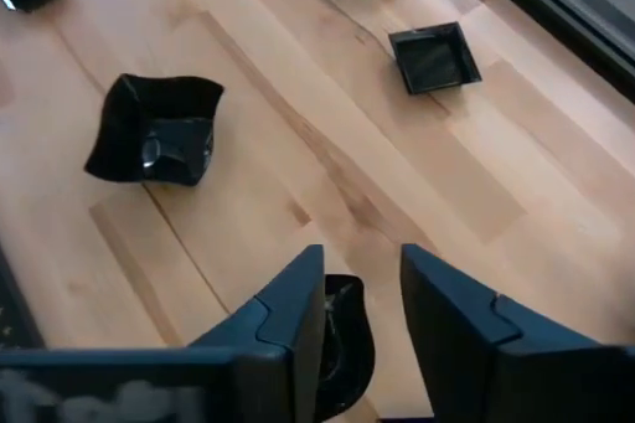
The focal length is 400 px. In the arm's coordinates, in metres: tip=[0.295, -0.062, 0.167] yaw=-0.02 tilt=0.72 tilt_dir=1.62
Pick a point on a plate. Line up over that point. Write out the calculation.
Plate: at (345, 347)
Spot straight below the gripper: (365, 315)
Error right in the image: about -0.013 m
Error up in the image: about -0.020 m
Image right, in the arm's axes = (cos(yaw), sin(yaw)) = (cos(-0.02), sin(-0.02)) = (1.000, -0.020)
Image up, in the arm's axes = (-sin(yaw), cos(yaw)) = (0.020, 1.000)
Move = error right * image right + error up * image up = -0.013 * (1.000, -0.020) + (-0.020) * (0.020, 1.000) = (-0.013, -0.020) m
Target = tip + move = (0.295, -0.062) + (-0.013, -0.020) = (0.282, -0.082) m
Distance to move = sqrt((-0.013)^2 + (-0.020)^2) = 0.024 m
Lined up before the move (within 0.02 m)? 0.024 >= 0.02, so no
